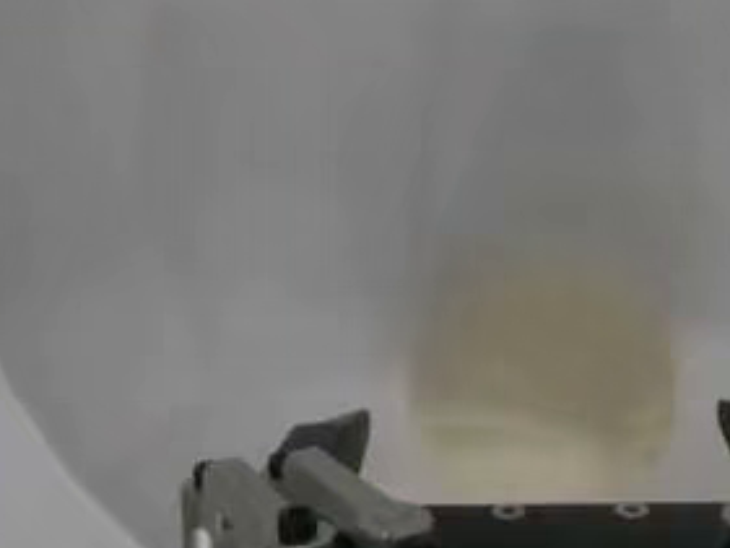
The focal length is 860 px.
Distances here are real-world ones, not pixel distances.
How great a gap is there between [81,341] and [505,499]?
0.131 m

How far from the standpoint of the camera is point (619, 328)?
0.263 meters

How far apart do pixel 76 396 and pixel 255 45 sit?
10.7 cm

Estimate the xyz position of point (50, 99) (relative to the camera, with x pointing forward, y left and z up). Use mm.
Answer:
(228, 77, 44)

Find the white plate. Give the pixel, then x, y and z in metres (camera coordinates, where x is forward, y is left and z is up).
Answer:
(196, 128), at (0.238, 0.044, 0.039)

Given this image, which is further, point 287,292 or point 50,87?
point 287,292

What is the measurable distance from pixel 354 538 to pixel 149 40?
5.52 inches

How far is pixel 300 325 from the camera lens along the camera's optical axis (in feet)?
0.832

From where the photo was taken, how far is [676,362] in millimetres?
267

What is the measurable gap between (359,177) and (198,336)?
0.063 meters

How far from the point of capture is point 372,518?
16.0cm

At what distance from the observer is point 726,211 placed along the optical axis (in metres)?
0.260

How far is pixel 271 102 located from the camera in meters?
0.240

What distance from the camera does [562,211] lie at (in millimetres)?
256

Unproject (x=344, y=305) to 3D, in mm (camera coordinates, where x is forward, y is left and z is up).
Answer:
(254, 5, -9)

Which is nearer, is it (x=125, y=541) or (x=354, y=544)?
(x=354, y=544)

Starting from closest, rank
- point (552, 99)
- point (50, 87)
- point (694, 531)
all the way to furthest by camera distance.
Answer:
point (694, 531) < point (50, 87) < point (552, 99)

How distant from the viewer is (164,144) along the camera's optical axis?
0.237 metres
